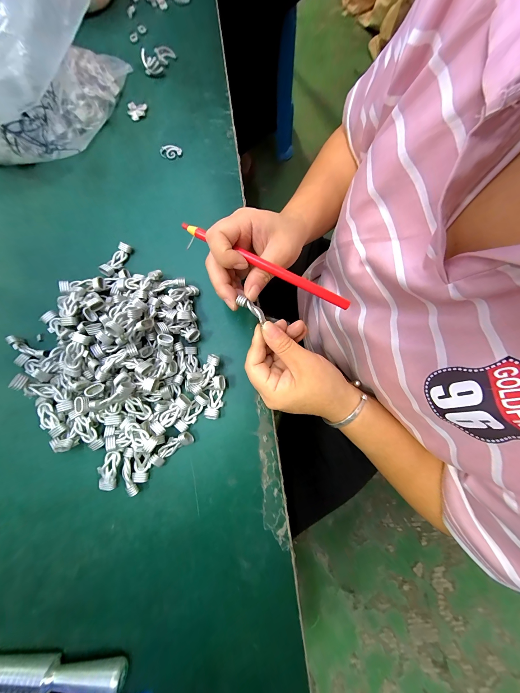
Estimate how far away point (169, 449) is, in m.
0.23
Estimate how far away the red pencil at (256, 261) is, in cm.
21.3
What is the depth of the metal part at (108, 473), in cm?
23.7
